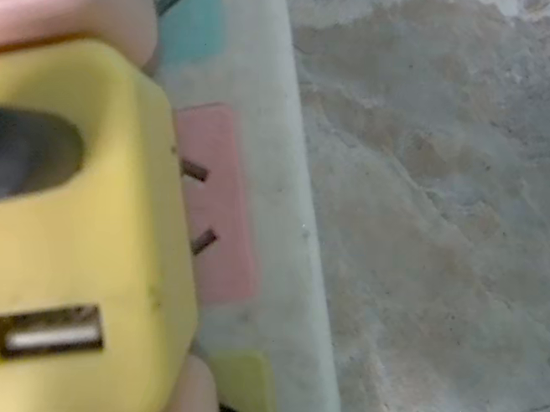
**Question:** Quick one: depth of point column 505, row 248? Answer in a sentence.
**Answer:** The distance from the camera to point column 505, row 248 is 14.3 cm.

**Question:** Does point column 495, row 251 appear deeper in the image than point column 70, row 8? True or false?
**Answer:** True.

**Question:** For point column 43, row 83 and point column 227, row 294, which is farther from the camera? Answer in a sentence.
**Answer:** Between point column 43, row 83 and point column 227, row 294, the greater distance from the camera belongs to point column 227, row 294.

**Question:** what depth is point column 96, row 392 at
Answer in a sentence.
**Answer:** Point column 96, row 392 lies at roughly 5.9 cm from the camera.

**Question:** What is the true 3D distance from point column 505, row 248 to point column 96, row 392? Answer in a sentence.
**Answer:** The actual distance between point column 505, row 248 and point column 96, row 392 is close to 10.9 cm.

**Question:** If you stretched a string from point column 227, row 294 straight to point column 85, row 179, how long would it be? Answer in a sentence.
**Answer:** As the crow flies, point column 227, row 294 to point column 85, row 179 is 5.4 cm.

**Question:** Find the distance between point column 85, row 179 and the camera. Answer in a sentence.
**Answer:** The z-distance from the camera to point column 85, row 179 is 5.7 cm.

